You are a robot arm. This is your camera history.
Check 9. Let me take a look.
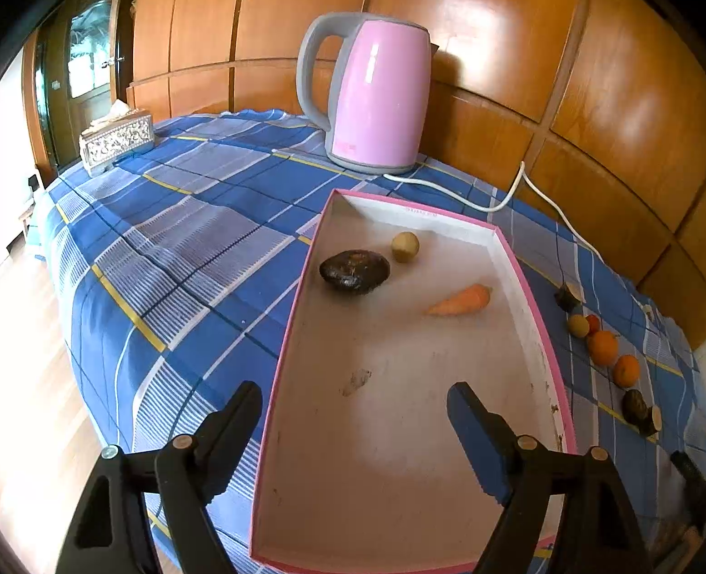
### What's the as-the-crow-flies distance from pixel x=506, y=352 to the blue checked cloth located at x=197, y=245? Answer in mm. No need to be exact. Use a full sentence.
The straight-line distance between pixel x=506, y=352 and the blue checked cloth located at x=197, y=245 is 292 mm.

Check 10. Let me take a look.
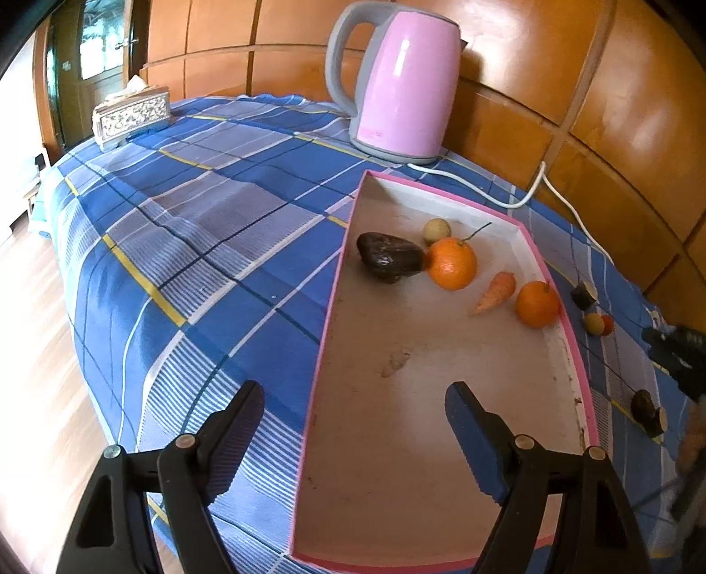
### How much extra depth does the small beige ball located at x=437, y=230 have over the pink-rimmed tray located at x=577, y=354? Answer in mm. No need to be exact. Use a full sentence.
The small beige ball located at x=437, y=230 sits deeper in the scene than the pink-rimmed tray located at x=577, y=354, by 74 mm.

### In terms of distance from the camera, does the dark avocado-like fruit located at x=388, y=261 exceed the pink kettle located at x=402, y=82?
no

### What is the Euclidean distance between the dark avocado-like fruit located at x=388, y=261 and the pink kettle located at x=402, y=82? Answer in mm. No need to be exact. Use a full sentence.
The distance from the dark avocado-like fruit located at x=388, y=261 to the pink kettle located at x=402, y=82 is 283 mm.

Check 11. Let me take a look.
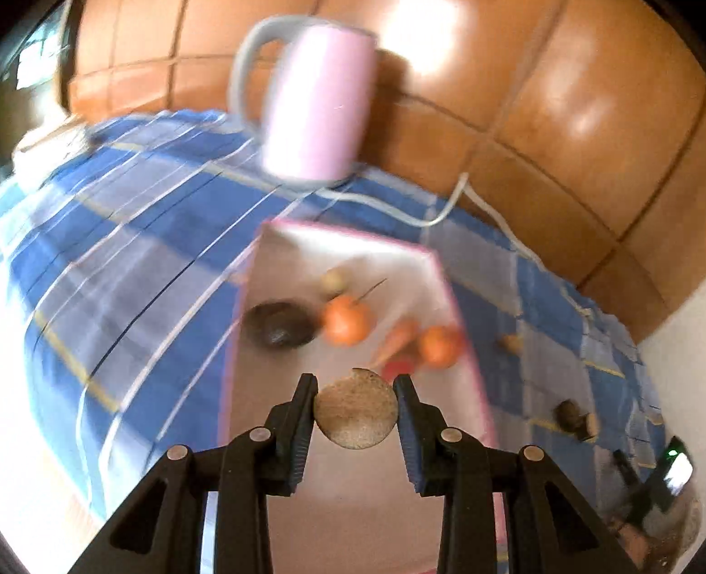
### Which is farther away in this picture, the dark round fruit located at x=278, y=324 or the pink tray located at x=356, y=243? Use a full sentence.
Checking the dark round fruit located at x=278, y=324 against the pink tray located at x=356, y=243, the farther from the camera turns out to be the pink tray.

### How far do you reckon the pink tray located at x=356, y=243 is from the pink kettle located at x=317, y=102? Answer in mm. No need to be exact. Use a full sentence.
The Euclidean distance from the pink tray located at x=356, y=243 to the pink kettle located at x=317, y=102 measures 191 mm.

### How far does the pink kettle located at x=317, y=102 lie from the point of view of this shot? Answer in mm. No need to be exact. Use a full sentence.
From the viewpoint of this photo, the pink kettle located at x=317, y=102 is 290 mm away.

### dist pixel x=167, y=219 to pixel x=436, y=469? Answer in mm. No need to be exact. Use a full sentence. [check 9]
The estimated distance from pixel x=436, y=469 to pixel x=167, y=219 is 350 mm.

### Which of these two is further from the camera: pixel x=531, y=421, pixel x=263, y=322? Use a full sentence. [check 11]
Looking at pixel x=531, y=421 and pixel x=263, y=322, the one further back is pixel x=531, y=421.

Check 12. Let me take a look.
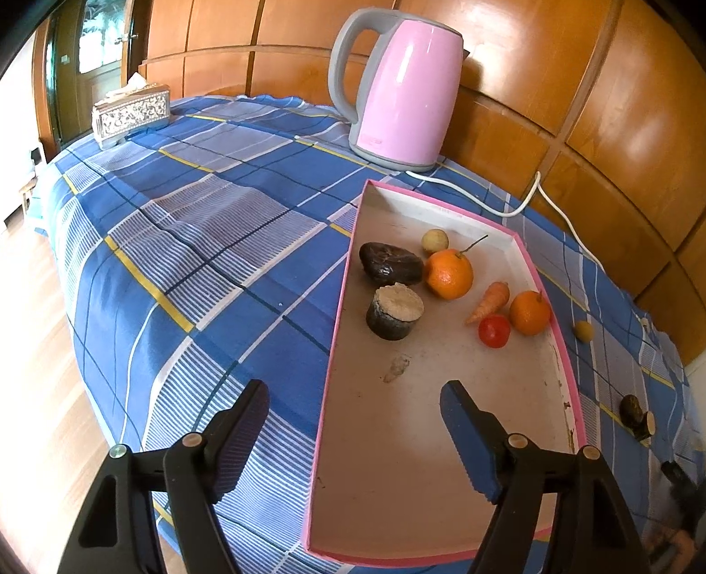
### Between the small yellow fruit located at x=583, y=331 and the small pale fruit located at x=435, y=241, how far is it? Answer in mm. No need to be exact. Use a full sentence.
The 3D distance between the small pale fruit located at x=435, y=241 and the small yellow fruit located at x=583, y=331 comes to 219 mm.

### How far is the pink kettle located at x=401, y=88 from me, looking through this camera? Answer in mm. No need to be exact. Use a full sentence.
The distance between the lens and the pink kettle located at x=401, y=88 is 304 mm.

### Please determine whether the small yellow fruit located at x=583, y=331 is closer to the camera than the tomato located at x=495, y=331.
no

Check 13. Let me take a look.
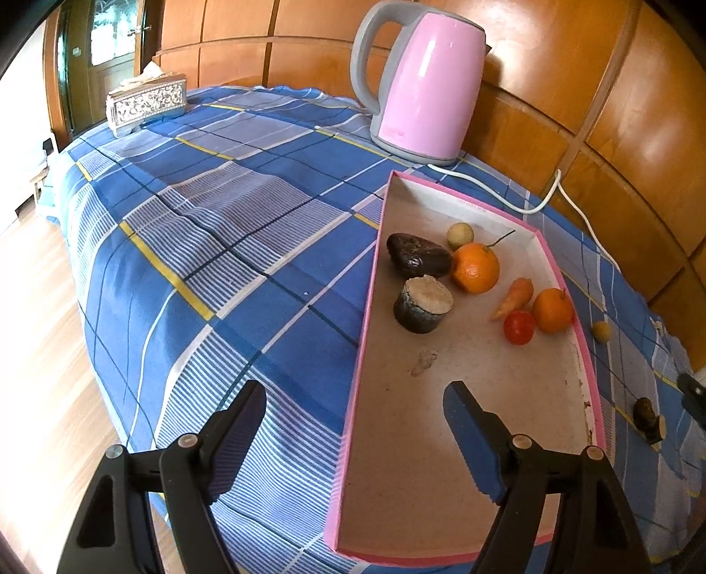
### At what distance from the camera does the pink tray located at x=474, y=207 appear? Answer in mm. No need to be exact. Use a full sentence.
The pink tray located at x=474, y=207 appears at a camera distance of 276 mm.

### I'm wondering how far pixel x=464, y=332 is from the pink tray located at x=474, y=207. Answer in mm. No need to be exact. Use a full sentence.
The straight-line distance between the pink tray located at x=474, y=207 and pixel x=464, y=332 is 159 mm.

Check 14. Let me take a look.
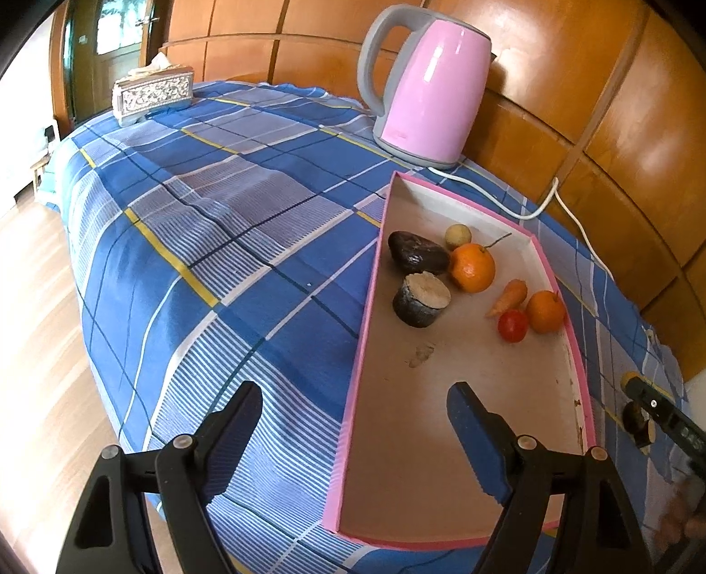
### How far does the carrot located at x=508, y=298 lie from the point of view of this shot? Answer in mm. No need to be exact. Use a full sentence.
The photo places the carrot located at x=508, y=298 at a depth of 216 mm.

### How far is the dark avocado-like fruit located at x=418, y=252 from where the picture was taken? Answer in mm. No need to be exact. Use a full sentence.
The distance between the lens and the dark avocado-like fruit located at x=418, y=252 is 193 mm.

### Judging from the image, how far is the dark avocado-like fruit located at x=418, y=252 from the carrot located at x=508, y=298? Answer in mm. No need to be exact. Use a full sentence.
The estimated distance from the carrot located at x=508, y=298 to the dark avocado-like fruit located at x=418, y=252 is 99 mm.

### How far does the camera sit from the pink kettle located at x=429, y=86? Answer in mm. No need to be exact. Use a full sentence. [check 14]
The distance from the camera to the pink kettle located at x=429, y=86 is 299 mm.

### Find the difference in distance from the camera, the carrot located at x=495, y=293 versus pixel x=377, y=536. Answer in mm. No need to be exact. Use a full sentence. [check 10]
Relative to the camera, the carrot located at x=495, y=293 is deeper than pixel x=377, y=536 by 110 mm.

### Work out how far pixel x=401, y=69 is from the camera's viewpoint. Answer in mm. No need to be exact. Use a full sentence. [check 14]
Looking through the camera, pixel x=401, y=69 is about 302 mm away.

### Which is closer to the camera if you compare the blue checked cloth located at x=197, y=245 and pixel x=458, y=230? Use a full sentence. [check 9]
The blue checked cloth located at x=197, y=245 and pixel x=458, y=230 differ in depth, and the closer of them is the blue checked cloth located at x=197, y=245.

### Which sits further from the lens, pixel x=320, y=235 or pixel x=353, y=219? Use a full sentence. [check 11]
Given pixel x=353, y=219 and pixel x=320, y=235, the farther one from the lens is pixel x=353, y=219.

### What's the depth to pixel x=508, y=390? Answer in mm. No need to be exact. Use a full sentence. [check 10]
Pixel x=508, y=390 appears at a camera distance of 162 mm.

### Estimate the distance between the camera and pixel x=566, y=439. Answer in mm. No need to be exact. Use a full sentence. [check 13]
Pixel x=566, y=439 is at a depth of 144 mm.

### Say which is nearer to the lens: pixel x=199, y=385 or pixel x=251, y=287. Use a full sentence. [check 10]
Of the two, pixel x=199, y=385 and pixel x=251, y=287, the one nearest the camera is pixel x=199, y=385.

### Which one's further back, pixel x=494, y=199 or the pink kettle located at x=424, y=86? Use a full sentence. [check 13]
Of pixel x=494, y=199 and the pink kettle located at x=424, y=86, the one farther from the camera is pixel x=494, y=199.

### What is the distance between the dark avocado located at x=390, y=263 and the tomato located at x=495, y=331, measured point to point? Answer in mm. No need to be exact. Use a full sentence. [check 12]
The dark avocado located at x=390, y=263 and the tomato located at x=495, y=331 are 95 mm apart.

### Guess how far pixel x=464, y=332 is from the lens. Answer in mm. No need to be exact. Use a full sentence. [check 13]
Pixel x=464, y=332 is at a depth of 188 mm.

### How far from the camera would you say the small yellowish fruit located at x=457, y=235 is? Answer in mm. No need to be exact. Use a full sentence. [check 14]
The depth of the small yellowish fruit located at x=457, y=235 is 245 mm.

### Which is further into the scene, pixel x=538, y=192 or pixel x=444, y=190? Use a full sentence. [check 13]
Comparing how far pixel x=538, y=192 and pixel x=444, y=190 are from the camera, the farther is pixel x=538, y=192.

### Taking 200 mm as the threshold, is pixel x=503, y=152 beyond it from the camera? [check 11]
yes

